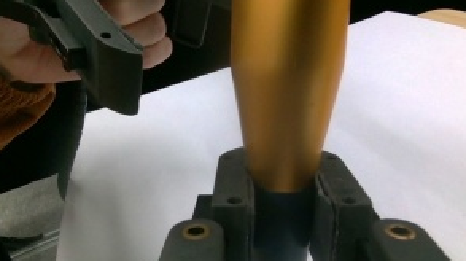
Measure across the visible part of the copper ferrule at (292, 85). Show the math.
Physical span ~ 2.3 cm
Edge pixels: (235, 84), (336, 87)
Span in the image = sqrt((336 - 235)**2 + (87 - 84)**2) = 101 px
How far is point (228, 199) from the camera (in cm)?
7.8
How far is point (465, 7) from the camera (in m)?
1.151
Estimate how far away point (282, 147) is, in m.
0.080
